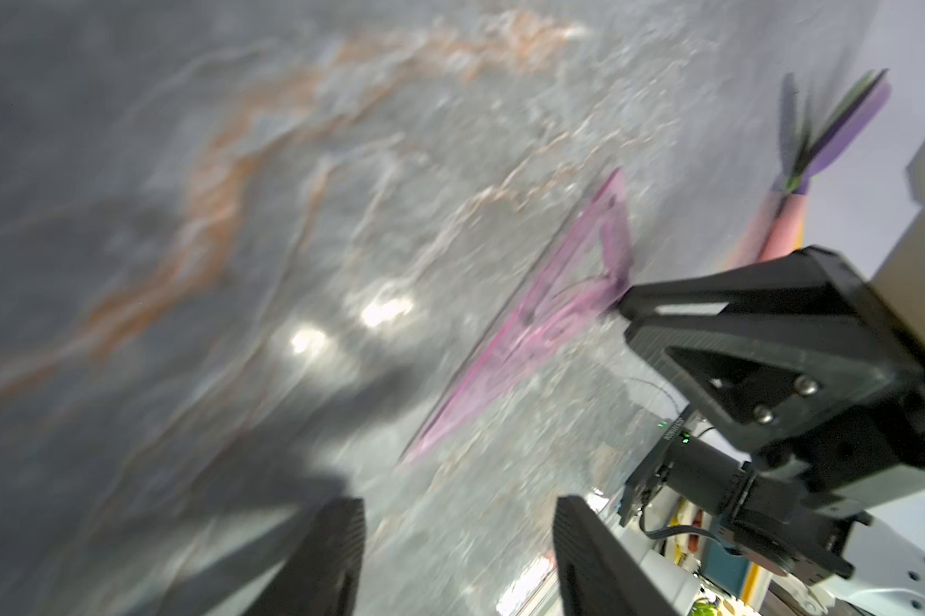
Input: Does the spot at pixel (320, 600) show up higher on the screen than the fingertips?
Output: No.
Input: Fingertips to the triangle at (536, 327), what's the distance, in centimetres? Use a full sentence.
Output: The Euclidean distance from the gripper fingertips to the triangle at (536, 327) is 6.6 cm.
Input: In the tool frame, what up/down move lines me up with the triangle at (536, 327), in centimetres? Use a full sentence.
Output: The up/down move of the end effector in its own frame that lines it up with the triangle at (536, 327) is 2.3 cm up.
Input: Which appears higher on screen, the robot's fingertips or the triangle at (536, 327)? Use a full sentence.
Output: In the picture, the triangle at (536, 327) appears higher than the robot's fingertips.
